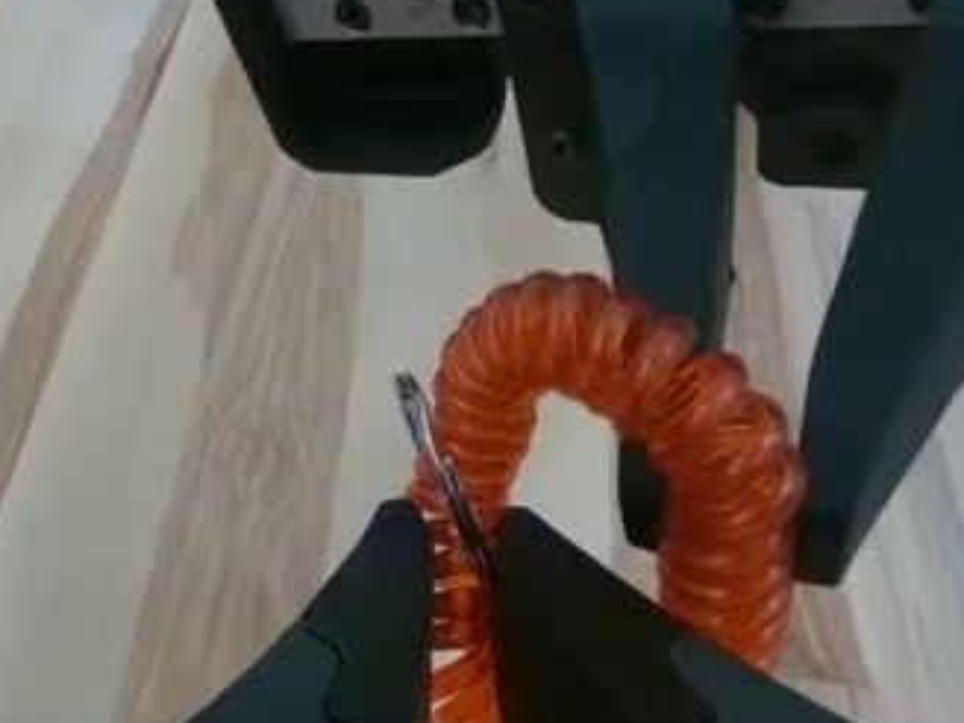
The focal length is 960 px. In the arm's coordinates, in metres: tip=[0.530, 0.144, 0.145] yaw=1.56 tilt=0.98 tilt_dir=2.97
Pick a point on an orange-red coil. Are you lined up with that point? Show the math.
Orange-red coil: at (562, 339)
Going straight down, the gripper lands at: (461, 540)
Gap right in the image ≈ 0.002 m
Gap up in the image ≈ 0.008 m
Image right, in the arm's axes = (cos(yaw), sin(yaw)) = (cos(1.56), sin(1.56)) = (0.011, 1.000)
Image up, in the arm's axes = (-sin(yaw), cos(yaw)) = (-1.000, 0.011)
Move = gap right * image right + gap up * image up = 0.002 * (0.011, 1.000) + 0.008 * (-1.000, 0.011) = (-0.008, 0.002) m
Goal = tip + move = (0.530, 0.144) + (-0.008, 0.002) = (0.522, 0.146) m
Length of the move = sqrt((-0.008)^2 + 0.002^2) = 0.008 m
Lined up (within 0.02 m)? 0.008 < 0.02, so yes
